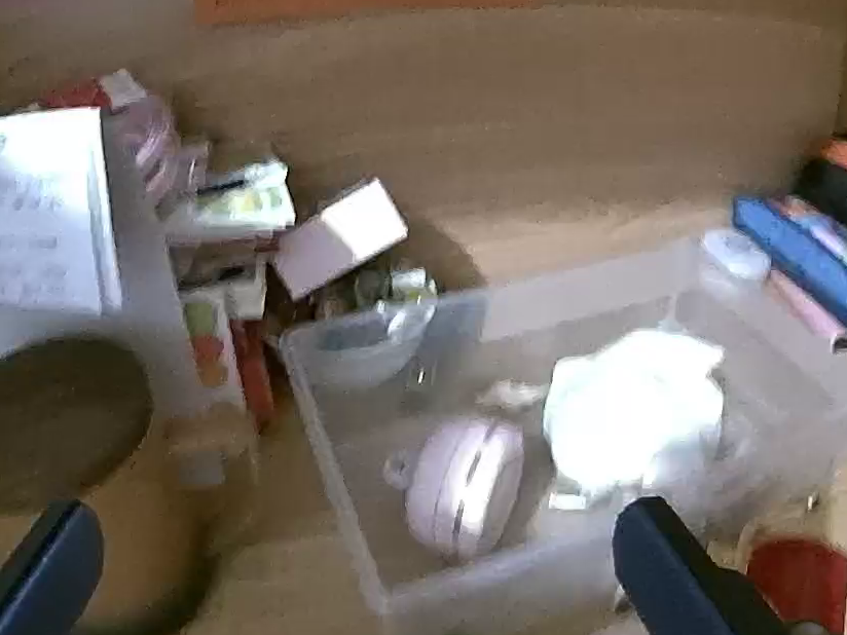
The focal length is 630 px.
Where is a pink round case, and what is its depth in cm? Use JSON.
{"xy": [464, 490], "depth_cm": 24.3}
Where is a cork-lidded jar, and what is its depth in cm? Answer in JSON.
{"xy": [42, 423], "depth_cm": 20.1}
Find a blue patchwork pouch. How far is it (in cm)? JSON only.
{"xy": [844, 269], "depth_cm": 34.6}
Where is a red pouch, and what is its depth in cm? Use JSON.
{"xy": [803, 583], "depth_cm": 22.1}
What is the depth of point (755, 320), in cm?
30.4
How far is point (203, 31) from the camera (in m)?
0.32
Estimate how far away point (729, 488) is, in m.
0.22
